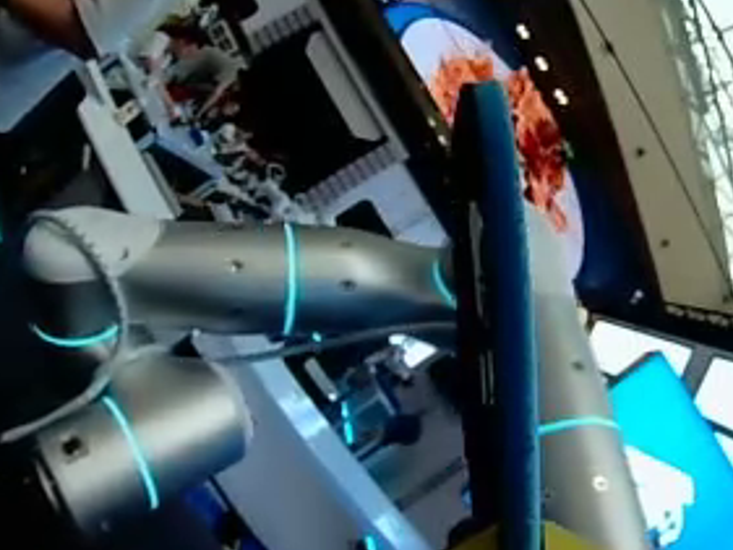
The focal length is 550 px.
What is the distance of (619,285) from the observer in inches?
256.09

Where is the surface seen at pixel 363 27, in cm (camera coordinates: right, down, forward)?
(-21.3, -341.8, 719.2)

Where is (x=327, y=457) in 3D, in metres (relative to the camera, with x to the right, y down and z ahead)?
(-0.202, 0.800, 2.383)

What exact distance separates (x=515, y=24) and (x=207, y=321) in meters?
7.349

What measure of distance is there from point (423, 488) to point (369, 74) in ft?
17.647

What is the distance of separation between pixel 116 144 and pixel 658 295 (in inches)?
248.91

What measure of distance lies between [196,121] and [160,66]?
584 millimetres

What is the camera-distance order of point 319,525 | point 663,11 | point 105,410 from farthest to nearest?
point 663,11
point 319,525
point 105,410

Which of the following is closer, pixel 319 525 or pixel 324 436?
pixel 324 436

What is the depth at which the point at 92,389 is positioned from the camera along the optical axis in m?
0.414

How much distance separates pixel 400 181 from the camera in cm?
759.0

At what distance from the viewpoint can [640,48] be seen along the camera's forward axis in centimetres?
569.9

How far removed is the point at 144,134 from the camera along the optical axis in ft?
8.531

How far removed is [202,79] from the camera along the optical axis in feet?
12.794

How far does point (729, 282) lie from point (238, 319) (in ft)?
22.636

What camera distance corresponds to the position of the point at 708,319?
547.3 cm

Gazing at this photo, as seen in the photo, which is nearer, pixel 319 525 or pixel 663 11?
pixel 319 525

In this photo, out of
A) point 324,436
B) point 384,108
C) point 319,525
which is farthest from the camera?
point 384,108

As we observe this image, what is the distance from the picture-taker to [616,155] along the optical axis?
6.109 m

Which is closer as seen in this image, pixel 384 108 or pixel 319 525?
pixel 319 525

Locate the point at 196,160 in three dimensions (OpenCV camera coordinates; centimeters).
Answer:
(-126.0, -81.6, 382.4)

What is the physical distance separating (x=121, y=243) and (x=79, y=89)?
1.766 m

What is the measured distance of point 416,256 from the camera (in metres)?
0.532
